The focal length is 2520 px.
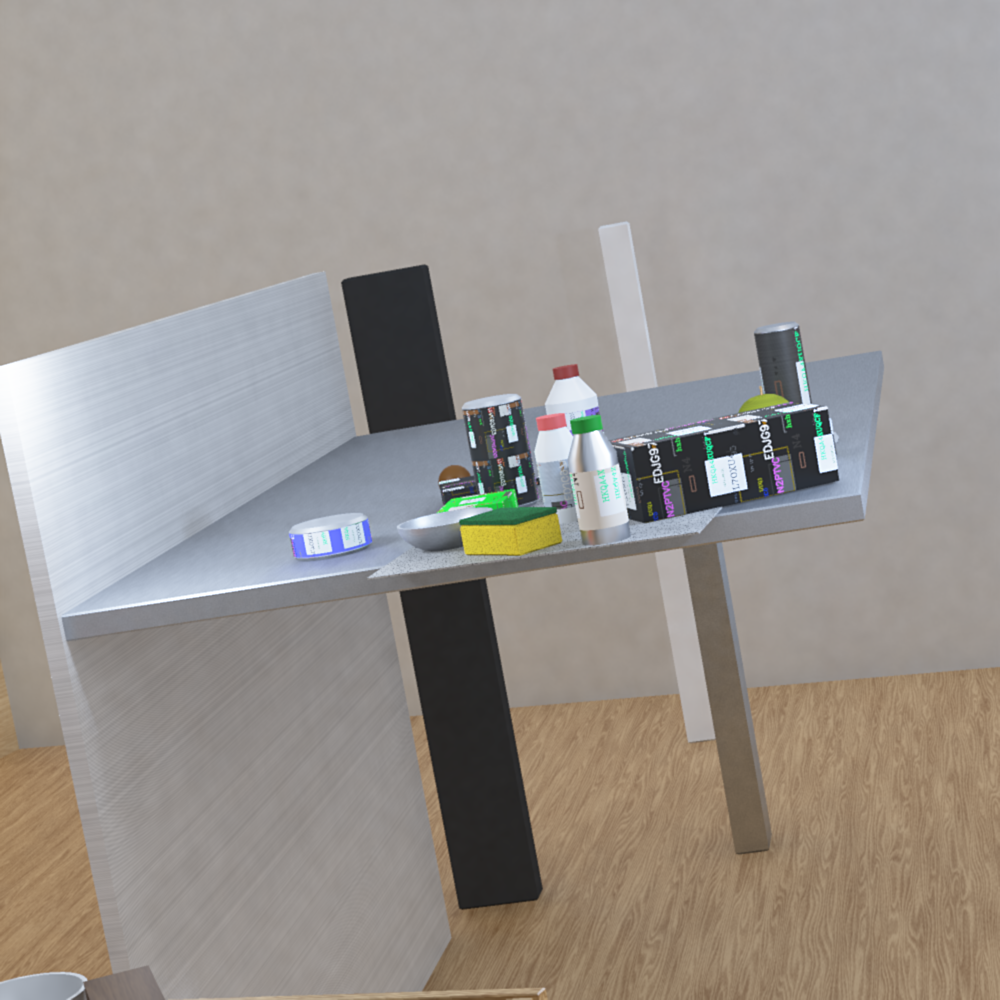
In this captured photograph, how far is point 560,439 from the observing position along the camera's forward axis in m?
2.579

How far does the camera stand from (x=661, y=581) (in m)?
5.025

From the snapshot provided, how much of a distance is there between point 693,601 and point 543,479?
162.3 centimetres

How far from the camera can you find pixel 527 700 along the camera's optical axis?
5695 mm

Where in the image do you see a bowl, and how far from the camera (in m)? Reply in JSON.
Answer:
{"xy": [437, 529], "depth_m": 2.519}

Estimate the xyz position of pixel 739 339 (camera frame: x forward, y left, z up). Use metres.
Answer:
(5.334, -0.506, 0.339)

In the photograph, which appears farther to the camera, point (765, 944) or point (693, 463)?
point (765, 944)

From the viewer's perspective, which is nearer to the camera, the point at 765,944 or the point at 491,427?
the point at 491,427

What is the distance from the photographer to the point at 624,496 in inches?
99.61

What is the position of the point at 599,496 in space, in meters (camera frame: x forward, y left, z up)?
(2.395, -0.094, 0.003)

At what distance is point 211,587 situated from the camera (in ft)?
8.535

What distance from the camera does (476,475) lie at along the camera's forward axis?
2.761m

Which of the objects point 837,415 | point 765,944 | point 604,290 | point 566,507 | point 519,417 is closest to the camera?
point 566,507

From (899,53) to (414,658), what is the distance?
176.4cm

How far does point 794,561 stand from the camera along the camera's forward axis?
538.0cm

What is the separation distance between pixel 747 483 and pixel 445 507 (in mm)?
336

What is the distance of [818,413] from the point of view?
2.521 meters

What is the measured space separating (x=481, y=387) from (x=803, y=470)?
10.161 ft
